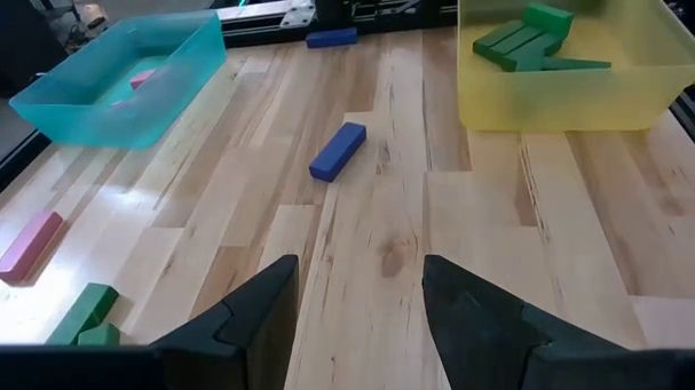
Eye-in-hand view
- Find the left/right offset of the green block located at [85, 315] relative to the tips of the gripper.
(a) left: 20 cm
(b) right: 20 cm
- (a) left: 20 cm
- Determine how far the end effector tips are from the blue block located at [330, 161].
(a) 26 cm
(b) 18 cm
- (a) 26 cm
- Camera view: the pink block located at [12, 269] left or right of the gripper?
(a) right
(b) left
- (b) left
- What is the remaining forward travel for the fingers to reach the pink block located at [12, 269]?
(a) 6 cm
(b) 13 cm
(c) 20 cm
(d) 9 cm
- (c) 20 cm
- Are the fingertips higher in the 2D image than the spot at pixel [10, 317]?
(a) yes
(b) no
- (a) yes
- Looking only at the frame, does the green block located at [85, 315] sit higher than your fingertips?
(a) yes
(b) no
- (b) no
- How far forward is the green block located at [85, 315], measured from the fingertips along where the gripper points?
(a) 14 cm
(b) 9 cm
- (a) 14 cm
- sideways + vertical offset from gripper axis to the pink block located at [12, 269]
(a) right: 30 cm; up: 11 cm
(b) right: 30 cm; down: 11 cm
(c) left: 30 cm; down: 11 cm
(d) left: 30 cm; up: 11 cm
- (c) left: 30 cm; down: 11 cm
